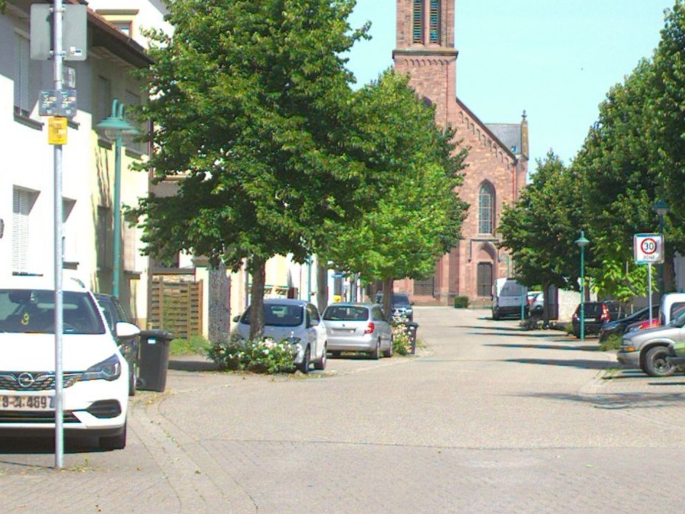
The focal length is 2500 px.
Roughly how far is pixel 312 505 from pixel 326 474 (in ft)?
8.02

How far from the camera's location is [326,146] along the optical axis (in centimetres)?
4981

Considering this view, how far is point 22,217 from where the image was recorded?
4239 centimetres

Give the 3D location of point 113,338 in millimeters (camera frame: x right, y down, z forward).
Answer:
(-1964, 696, 21528)

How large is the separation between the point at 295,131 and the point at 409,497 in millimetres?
33048

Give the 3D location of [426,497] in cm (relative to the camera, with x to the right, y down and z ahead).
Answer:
(58, 164, 1710)

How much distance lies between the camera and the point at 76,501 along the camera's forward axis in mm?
16427

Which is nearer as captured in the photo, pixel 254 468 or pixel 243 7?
pixel 254 468

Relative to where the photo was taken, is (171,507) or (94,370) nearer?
(171,507)

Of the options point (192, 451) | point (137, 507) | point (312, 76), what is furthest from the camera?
point (312, 76)

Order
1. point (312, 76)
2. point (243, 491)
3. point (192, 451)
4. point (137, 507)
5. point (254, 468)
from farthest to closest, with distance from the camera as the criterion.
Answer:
point (312, 76) → point (192, 451) → point (254, 468) → point (243, 491) → point (137, 507)

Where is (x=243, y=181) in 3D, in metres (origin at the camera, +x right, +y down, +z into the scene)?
(-1.95, -1.47, 49.65)

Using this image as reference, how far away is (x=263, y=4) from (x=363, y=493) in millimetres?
33860

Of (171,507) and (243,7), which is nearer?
(171,507)

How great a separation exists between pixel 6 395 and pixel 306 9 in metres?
31.1

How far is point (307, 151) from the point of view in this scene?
5003 centimetres

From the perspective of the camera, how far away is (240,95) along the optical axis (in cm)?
4942

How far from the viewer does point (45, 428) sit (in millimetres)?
20659

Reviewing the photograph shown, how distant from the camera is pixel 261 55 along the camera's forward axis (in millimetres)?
50276

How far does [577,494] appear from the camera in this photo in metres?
17.3

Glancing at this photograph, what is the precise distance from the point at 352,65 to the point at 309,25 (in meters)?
1.53

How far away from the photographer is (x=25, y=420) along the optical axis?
2069 cm

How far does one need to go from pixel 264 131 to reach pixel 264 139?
17 centimetres
